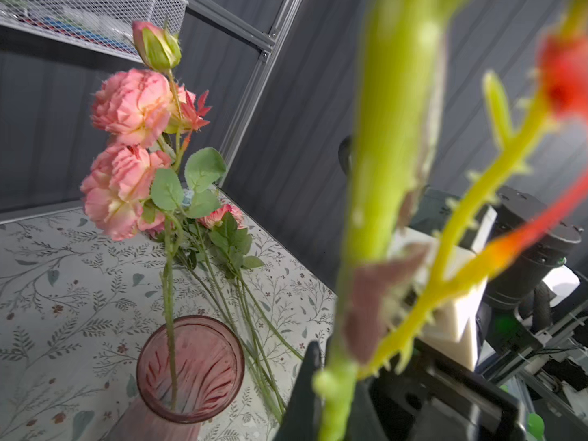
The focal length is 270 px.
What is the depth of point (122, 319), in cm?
46.0
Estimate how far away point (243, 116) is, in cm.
88.0
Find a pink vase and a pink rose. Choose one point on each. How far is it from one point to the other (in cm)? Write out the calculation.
Pink vase: pixel (208, 352), depth ≈ 30.1 cm
Pink rose: pixel (132, 102), depth ≈ 19.6 cm
Offset in the image plane ≈ 22.3 cm
Depth offset = 30.1 - 19.6 = 10.5 cm
Total distance = √(offset in the image plane² + depth offset²) = √(22.3² + 10.5²) = 24.6 cm
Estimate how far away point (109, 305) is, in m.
0.465
